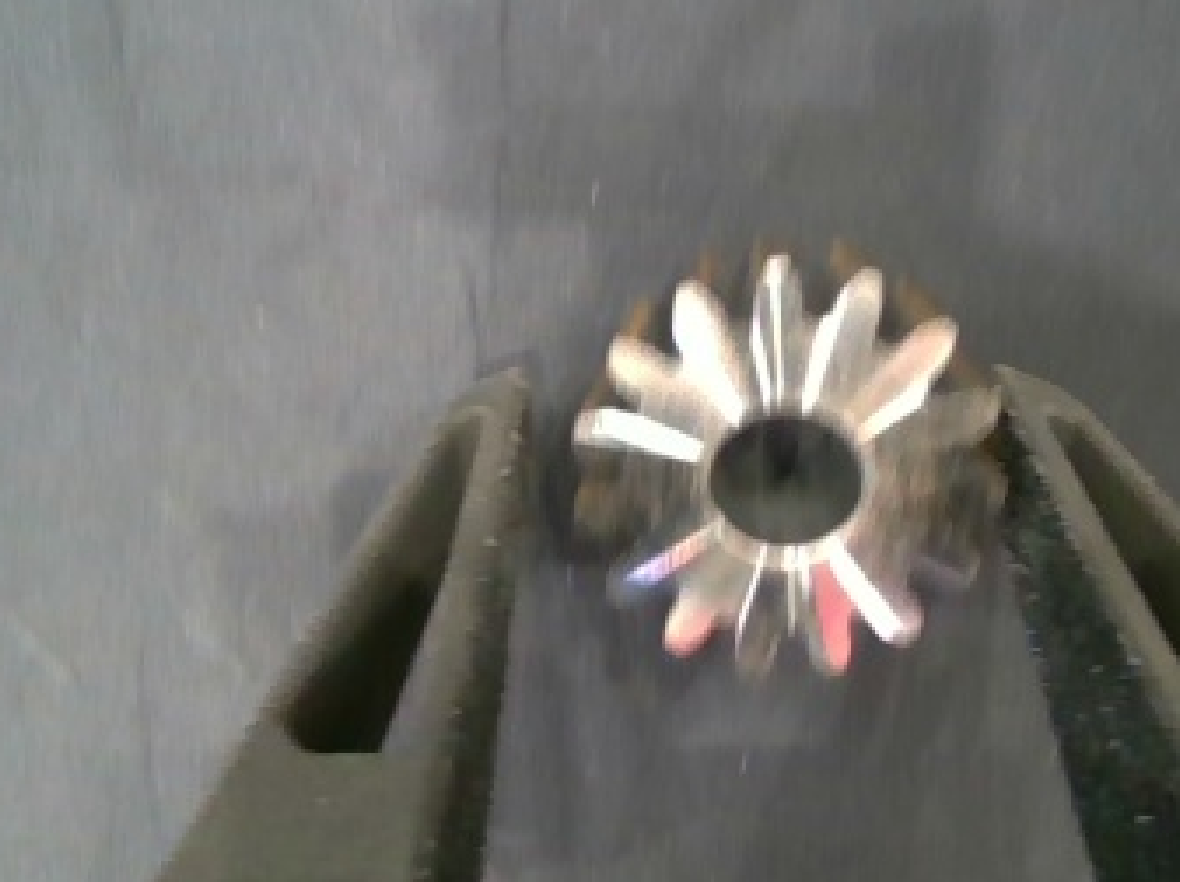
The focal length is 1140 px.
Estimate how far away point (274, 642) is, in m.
0.148
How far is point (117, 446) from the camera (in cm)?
14.1
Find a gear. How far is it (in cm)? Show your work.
Pixel: (817, 488)
Opposite edges: (756, 297), (847, 663)
Size in the image = sqrt((847 - 756)^2 + (663 - 297)^2) = 377 px
Physical size ≈ 3.7 cm
Depth = focal length * physical size / size in the image = 1140 * 3.7 / 377 = 11.2 cm
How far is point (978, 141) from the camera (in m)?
0.123
